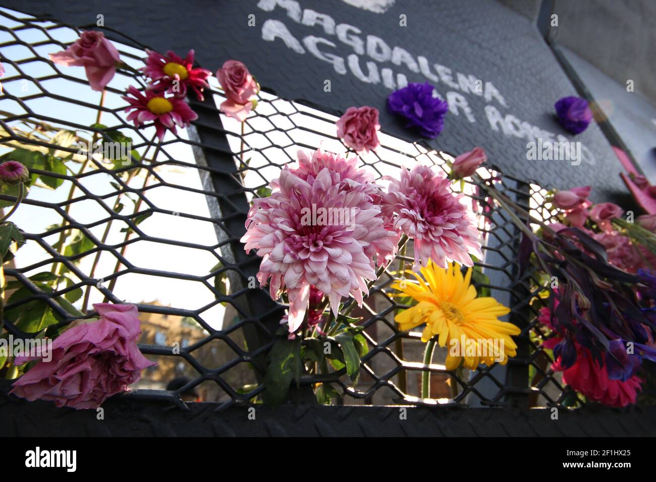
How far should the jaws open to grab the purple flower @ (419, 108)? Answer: 5.7 centimeters
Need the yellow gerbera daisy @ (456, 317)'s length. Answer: 9.6 centimeters
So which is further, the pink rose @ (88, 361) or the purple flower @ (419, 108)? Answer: The purple flower
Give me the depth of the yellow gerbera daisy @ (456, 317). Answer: 34.6 centimeters
